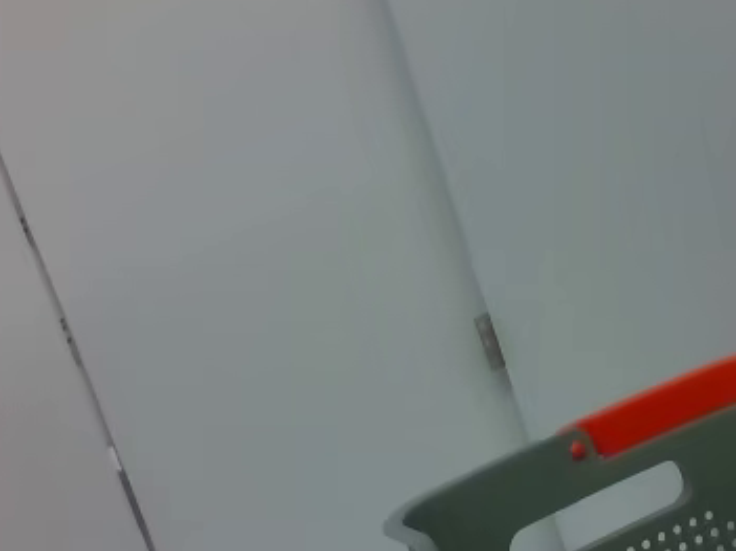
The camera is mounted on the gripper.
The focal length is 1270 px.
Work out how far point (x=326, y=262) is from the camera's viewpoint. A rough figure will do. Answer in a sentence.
Point (x=326, y=262) sits about 97 cm away.
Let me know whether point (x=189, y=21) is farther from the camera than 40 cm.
yes
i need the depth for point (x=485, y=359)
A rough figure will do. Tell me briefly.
Roughly 100 cm from the viewpoint.
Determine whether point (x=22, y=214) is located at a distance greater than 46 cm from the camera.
yes
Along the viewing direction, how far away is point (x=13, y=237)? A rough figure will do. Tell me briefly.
92 cm from the camera.
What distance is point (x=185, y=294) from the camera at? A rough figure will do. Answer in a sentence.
It's 95 cm away.
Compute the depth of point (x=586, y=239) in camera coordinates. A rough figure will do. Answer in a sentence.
I'd estimate 84 cm.
